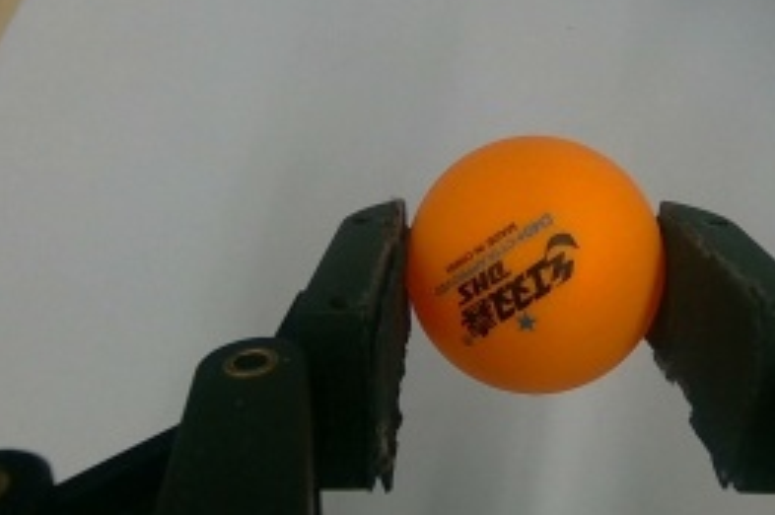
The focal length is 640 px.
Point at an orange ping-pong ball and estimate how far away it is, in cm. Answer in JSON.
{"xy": [533, 264], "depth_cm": 7.6}
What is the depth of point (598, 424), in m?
0.185
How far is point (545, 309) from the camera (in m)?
0.076
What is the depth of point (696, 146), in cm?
21.4
